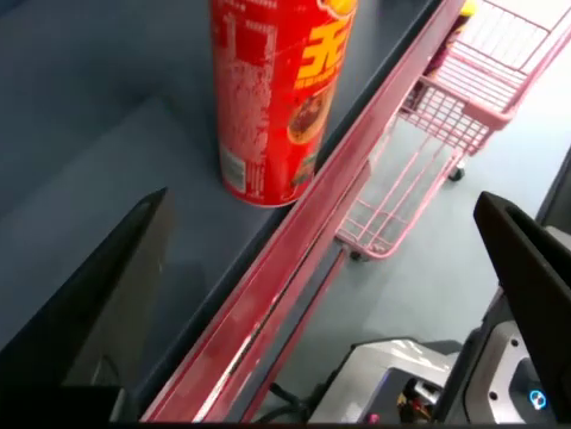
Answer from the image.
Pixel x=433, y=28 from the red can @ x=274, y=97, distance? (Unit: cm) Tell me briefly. It's about 28.6 cm.
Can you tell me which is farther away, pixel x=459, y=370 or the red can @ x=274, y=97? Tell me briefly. Pixel x=459, y=370 is deeper.
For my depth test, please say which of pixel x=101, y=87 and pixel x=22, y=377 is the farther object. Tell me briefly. Pixel x=101, y=87 is the more distant one.
